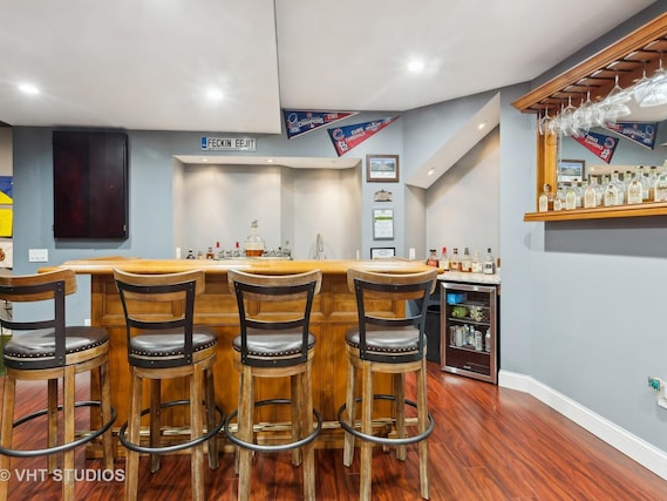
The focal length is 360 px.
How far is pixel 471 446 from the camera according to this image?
7.52ft

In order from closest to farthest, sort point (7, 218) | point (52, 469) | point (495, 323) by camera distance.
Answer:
point (52, 469), point (495, 323), point (7, 218)

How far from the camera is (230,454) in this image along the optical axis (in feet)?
7.19

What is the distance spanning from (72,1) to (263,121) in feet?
6.61

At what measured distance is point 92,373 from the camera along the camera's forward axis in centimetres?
210

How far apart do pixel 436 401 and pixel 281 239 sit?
276 cm

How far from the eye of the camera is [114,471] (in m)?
2.02

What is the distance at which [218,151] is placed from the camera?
423 centimetres

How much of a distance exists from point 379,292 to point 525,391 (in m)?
2.26

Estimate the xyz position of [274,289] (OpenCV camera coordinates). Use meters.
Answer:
(-0.26, 0.17, 1.62)

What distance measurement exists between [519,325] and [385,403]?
158 centimetres

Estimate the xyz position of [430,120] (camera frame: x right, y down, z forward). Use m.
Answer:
(1.05, -1.41, 3.89)

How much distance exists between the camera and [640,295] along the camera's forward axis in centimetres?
218

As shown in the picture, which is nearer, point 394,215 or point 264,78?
point 264,78

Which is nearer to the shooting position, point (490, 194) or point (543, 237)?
point (543, 237)

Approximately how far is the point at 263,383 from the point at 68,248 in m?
3.34

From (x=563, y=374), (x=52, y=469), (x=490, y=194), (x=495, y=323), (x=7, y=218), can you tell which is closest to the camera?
(x=52, y=469)

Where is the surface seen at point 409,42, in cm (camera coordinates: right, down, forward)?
(54, -148, 256)

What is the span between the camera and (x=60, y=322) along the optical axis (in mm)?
1655

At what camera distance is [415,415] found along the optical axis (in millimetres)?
2607

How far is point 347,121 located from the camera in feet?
13.8

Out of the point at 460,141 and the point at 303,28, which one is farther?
the point at 460,141

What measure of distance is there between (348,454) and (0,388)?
322cm
